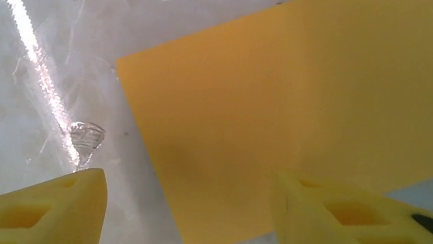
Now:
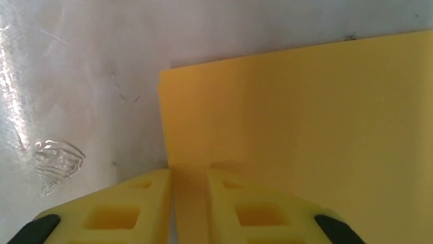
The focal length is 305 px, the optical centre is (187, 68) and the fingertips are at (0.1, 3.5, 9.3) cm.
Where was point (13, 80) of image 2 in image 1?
[48, 84]
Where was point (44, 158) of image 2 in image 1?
[77, 136]
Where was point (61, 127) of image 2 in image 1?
[85, 112]
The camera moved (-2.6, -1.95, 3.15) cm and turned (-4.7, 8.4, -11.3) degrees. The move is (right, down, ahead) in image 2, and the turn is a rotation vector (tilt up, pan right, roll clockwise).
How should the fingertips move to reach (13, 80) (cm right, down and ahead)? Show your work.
In image 1: (48, 84)
Lens distortion: small
Corrected for the turn = (48, 84) rotated by (4.7, -8.4, 11.3) degrees = (-8, 25)
Disparity in y = 25 - 80 = -55 px
Pixels from centre = 25 - 68 = -43 px
Depth = (focal length × move down - pixels from centre × move ahead) / disparity = (305 × (-1.95) - (-43) × 3.15) / (-55) = (-594.75 - (-135.45)) / (-55) = -459.3 / (-55) = 8.4 cm
Right of the camera = (x - centre x) × depth / focal length = (13 - 187) × 8.4 / 305 = -4.8 cm
Down from the camera = (y - centre y) × depth / focal length = (80 - 68) × 8.4 / 305 = 0.3 cm
From the fingertips = (right, down, depth) - fingertips = (-4.8, 0.3, 8.4) - (0.1, 3.5, 9.3) = (-4.9, -3.2, -0.9) cm
If I closed now, would that point be between the fingertips? no
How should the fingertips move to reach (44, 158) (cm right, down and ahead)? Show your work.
In image 1: (77, 136)
Lens distortion: small
Corrected for the turn = (77, 136) rotated by (4.7, -8.4, 11.3) degrees = (16, 85)
Disparity in y = 85 - 158 = -73 px
Pixels from centre = 85 - 68 = 17 px
Depth = (focal length × move down - pixels from centre × move ahead) / disparity = (305 × (-1.95) - 17 × 3.15) / (-73) = (-594.75 - 53.55) / (-73) = -648.3 / (-73) = 8.9 cm
Right of the camera = (x - centre x) × depth / focal length = (44 - 187) × 8.9 / 305 = -4.2 cm
Down from the camera = (y - centre y) × depth / focal length = (158 - 68) × 8.9 / 305 = 2.6 cm
From the fingertips = (right, down, depth) - fingertips = (-4.2, 2.6, 8.9) - (0.1, 3.5, 9.3) = (-4.3, -0.9, -0.4) cm
If I closed now, would that point be between the fingertips? maybe
